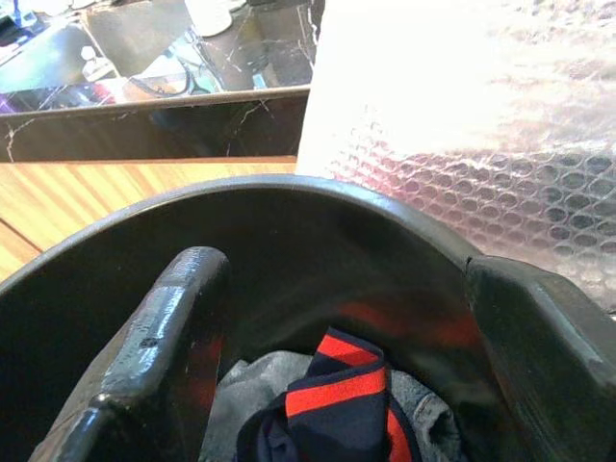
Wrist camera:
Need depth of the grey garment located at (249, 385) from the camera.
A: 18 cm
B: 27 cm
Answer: B
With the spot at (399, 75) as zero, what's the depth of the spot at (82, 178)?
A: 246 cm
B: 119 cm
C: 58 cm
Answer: C
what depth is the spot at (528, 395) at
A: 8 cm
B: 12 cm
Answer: A
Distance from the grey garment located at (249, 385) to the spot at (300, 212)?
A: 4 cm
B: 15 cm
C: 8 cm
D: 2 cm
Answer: B
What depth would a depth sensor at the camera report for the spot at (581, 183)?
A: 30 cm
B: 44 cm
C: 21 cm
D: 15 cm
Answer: D
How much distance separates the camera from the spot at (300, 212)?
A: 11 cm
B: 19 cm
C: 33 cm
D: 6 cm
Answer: B
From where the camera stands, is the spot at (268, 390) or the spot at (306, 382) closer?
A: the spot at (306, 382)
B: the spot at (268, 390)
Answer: A
